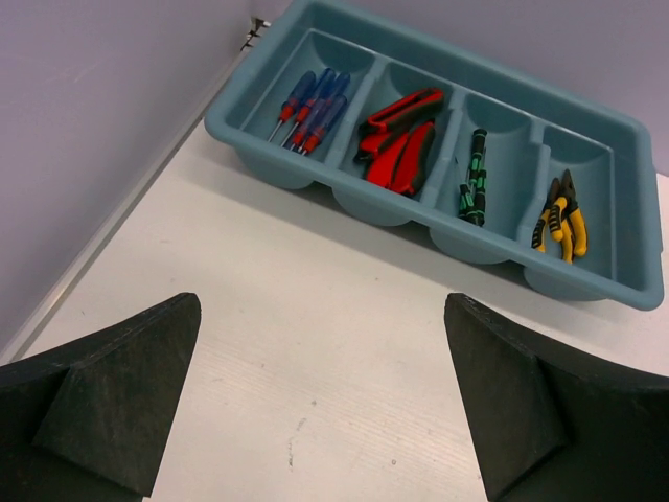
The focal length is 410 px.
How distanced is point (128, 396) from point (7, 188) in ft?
1.13

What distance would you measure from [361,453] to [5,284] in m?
0.36

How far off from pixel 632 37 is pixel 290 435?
0.63 meters

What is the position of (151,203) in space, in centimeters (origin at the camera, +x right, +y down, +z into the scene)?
(-21.1, -6.0, 46.0)

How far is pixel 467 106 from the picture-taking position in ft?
1.90

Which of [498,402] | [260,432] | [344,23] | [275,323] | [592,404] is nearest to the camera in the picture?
[592,404]

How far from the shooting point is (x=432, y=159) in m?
0.49

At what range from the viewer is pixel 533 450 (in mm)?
83

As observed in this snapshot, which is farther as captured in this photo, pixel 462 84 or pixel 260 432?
pixel 462 84

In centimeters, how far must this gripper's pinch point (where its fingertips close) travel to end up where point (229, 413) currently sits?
27.5

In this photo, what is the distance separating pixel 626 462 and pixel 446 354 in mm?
392

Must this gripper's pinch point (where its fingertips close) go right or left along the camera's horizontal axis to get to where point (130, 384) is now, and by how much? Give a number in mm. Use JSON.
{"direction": "left", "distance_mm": 46}

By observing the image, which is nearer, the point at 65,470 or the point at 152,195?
the point at 65,470

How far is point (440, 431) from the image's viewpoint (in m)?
0.40

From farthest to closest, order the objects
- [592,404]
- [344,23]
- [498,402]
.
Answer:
[344,23] > [498,402] > [592,404]

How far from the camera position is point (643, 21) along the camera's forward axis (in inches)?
19.64

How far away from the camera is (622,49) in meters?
0.53

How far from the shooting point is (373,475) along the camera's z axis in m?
0.37

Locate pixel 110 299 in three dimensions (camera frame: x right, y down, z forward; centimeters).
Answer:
(-22.6, 4.3, 40.4)

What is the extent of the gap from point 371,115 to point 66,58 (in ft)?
1.06

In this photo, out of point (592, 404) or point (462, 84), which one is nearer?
point (592, 404)

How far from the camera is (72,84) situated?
0.36 m

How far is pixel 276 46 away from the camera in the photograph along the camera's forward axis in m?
0.49

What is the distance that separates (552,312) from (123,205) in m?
0.52

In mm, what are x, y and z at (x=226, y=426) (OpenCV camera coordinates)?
(-101, 154, 369)

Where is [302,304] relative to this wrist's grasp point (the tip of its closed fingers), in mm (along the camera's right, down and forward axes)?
(-31, 35, 286)

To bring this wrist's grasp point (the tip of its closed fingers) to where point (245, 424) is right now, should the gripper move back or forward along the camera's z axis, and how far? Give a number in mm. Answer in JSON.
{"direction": "forward", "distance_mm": 223}
